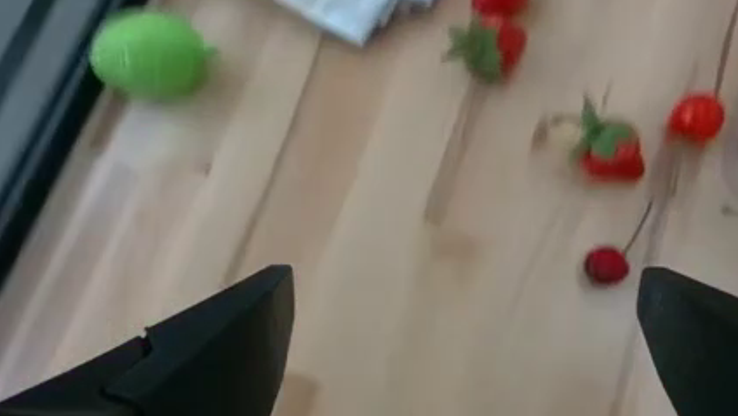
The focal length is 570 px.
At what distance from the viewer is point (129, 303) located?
34.2 centimetres

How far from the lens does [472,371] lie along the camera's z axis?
287mm

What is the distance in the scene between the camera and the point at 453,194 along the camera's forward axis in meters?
0.32

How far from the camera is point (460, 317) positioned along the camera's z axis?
29.6 centimetres

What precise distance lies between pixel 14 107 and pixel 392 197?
0.28m

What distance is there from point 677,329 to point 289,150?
0.926ft

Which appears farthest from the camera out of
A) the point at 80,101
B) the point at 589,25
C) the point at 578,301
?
the point at 80,101

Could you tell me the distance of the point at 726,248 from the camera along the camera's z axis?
275mm

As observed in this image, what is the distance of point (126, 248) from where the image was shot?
0.35m

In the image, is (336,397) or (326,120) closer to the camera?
(336,397)

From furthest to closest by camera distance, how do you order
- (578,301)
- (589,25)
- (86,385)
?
1. (589,25)
2. (578,301)
3. (86,385)

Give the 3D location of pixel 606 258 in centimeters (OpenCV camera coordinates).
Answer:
(11.8, 2.5, 27.0)

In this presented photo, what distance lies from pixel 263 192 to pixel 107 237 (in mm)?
102

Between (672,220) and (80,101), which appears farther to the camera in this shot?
(80,101)

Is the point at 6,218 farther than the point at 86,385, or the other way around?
the point at 6,218

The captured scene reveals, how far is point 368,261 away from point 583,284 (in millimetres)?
117

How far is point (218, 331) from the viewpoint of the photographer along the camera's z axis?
0.08m

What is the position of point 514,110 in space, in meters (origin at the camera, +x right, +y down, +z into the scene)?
(0.085, -0.057, 0.323)

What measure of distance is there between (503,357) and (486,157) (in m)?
0.11

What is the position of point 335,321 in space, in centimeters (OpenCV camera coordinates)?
(-1.8, 6.1, 31.1)

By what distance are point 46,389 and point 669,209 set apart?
0.971 ft

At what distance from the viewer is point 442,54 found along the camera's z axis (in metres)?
0.34

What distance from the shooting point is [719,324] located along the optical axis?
79 mm
